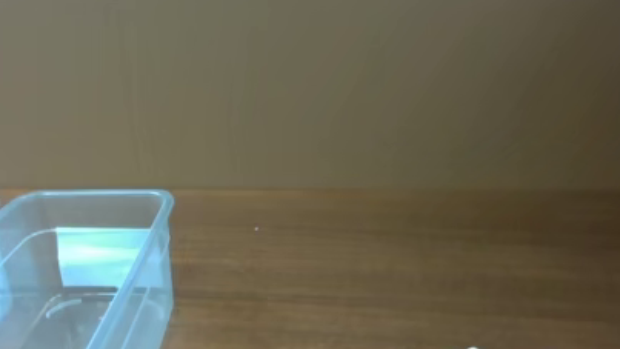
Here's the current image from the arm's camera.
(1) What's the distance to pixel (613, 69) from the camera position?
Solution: Depth: 56.7 cm.
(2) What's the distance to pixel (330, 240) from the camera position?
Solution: Depth: 50.7 cm.
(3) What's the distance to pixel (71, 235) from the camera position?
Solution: Depth: 39.2 cm.
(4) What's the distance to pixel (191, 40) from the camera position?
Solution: Depth: 55.7 cm.
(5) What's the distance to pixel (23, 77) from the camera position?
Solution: Depth: 57.4 cm.
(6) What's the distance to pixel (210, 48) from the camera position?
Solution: Depth: 56.0 cm.
